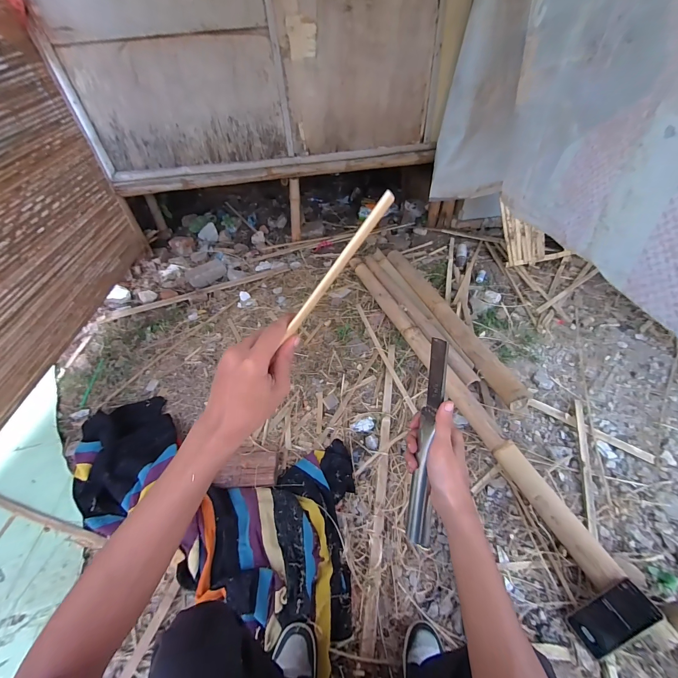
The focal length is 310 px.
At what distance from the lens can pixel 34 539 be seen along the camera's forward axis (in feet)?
2.788

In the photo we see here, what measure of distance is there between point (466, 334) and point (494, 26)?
1.252 metres

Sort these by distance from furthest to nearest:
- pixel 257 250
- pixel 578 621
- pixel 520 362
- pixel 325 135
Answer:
pixel 257 250 → pixel 325 135 → pixel 520 362 → pixel 578 621

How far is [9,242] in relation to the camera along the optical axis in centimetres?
106.4

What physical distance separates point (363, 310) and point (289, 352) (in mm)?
1171

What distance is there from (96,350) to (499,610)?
1616 mm

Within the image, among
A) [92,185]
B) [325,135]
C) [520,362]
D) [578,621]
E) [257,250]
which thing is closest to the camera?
[578,621]

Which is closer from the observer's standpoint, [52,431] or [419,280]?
[52,431]

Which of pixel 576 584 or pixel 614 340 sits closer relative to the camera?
pixel 576 584

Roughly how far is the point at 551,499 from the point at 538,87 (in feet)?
4.734

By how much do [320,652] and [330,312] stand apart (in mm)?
1147

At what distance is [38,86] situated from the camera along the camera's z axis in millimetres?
1147

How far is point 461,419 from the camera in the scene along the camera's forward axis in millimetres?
1061

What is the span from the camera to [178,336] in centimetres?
139.4

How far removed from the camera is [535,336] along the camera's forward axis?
1.329m

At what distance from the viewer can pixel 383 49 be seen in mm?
1399

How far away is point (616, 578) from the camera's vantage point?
0.661m

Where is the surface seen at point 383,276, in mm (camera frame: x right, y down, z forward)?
(234, -328, 1602)

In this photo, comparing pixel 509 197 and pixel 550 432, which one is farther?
pixel 509 197

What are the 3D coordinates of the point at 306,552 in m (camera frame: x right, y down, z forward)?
(-0.078, 0.515, 0.737)

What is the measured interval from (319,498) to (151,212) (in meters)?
2.116

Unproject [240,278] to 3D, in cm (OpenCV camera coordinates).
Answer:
(-55.7, -34.1, 172.5)

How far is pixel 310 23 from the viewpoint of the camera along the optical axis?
50.42 inches
